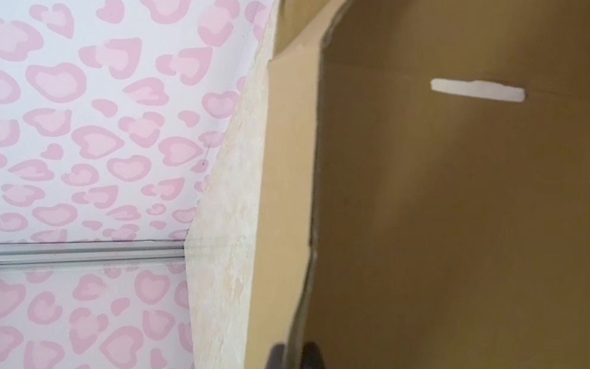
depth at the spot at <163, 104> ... 61.3 cm.
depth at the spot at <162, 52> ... 54.4 cm.
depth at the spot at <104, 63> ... 53.4 cm.
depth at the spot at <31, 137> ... 60.2 cm.
